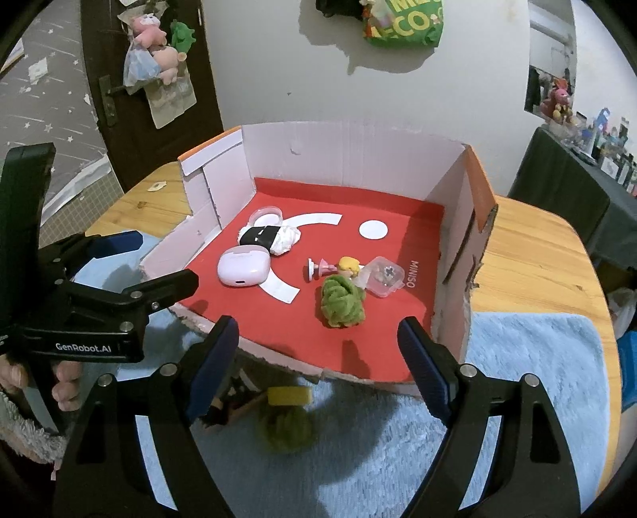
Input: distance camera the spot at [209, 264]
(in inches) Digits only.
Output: 10.0
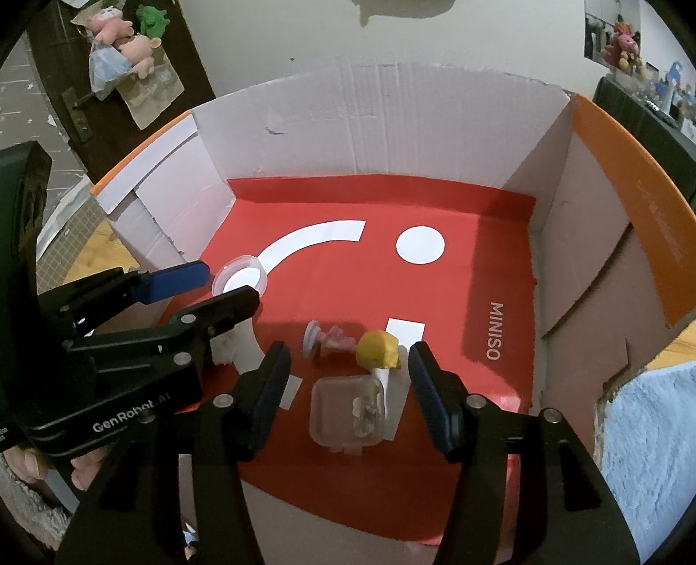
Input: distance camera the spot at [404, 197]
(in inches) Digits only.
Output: 7.4
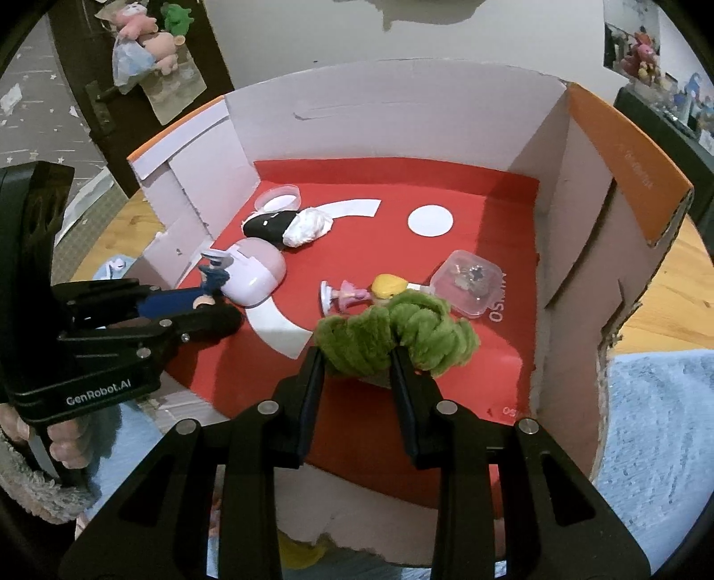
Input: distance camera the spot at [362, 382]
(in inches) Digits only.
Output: 5.1
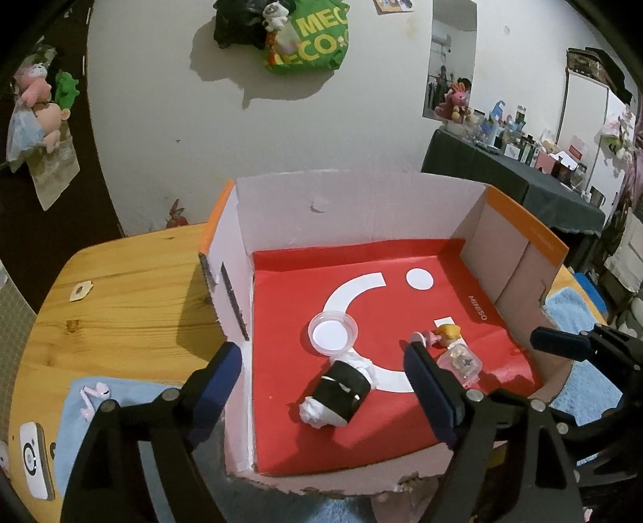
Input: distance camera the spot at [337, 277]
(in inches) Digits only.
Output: 10.3
